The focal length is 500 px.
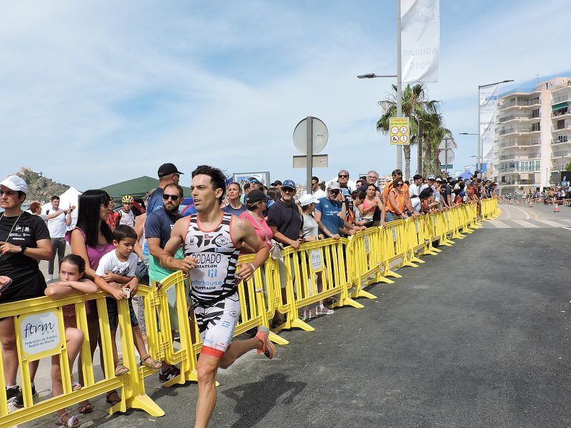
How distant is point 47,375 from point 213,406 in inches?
109

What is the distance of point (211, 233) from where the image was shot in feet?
11.7

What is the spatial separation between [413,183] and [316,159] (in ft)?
24.6

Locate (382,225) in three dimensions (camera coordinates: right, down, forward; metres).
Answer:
(2.02, 0.25, 10.45)

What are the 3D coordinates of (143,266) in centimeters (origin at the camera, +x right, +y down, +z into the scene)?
(-153, 57, 529)

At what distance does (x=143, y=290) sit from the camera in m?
4.49

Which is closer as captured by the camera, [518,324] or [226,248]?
[226,248]

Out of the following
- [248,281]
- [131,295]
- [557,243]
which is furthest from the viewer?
[557,243]

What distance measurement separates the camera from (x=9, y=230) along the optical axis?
13.3ft

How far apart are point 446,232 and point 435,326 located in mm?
10428

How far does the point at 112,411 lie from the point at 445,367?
325 centimetres

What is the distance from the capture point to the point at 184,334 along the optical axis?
4.93m

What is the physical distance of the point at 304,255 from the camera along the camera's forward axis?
289 inches

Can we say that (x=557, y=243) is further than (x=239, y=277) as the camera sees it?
Yes

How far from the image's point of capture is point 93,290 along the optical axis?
400 centimetres

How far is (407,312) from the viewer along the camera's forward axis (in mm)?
7493

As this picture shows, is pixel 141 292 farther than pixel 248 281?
No

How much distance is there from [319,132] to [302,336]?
4.19 meters

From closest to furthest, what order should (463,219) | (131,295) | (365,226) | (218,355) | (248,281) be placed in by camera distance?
(218,355)
(131,295)
(248,281)
(365,226)
(463,219)

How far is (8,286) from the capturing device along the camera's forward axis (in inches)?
156

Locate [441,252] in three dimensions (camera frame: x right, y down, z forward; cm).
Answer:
(443, 110, 1423)

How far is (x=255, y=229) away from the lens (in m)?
3.85

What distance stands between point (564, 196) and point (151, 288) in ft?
178
